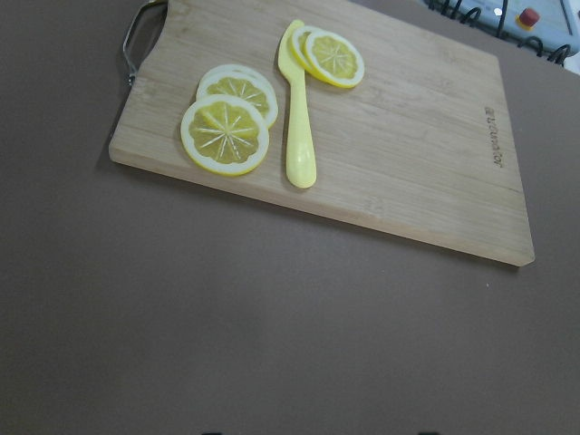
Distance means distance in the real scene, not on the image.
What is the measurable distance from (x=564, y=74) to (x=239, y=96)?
1.369 ft

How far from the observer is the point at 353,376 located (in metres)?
0.27

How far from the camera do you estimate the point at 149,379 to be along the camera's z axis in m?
0.23

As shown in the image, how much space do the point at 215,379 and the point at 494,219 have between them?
0.811 feet

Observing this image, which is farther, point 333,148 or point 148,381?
point 333,148

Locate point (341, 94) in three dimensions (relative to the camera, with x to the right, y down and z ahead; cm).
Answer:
(4.1, -10.1, 33.9)

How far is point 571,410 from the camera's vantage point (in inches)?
12.26

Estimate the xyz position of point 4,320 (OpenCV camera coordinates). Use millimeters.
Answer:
(-150, 53, 220)

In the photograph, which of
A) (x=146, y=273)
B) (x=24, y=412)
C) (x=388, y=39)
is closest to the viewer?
(x=24, y=412)

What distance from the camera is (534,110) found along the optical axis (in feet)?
1.46

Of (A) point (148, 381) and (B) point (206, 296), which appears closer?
(A) point (148, 381)

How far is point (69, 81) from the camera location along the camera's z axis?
28.7cm

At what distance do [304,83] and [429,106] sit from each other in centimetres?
11.9

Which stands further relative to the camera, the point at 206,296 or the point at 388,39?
the point at 388,39

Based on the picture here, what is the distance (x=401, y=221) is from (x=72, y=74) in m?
0.25

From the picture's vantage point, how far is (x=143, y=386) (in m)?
0.23

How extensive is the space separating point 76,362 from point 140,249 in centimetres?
7.1

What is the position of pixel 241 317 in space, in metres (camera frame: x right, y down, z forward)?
(-0.030, 0.060, 0.261)

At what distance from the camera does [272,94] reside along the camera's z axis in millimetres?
305

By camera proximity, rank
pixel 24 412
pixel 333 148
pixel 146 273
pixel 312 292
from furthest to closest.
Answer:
pixel 333 148, pixel 312 292, pixel 146 273, pixel 24 412

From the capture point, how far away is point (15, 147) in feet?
0.85

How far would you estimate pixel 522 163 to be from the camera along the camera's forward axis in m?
0.40

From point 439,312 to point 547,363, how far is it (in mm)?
99
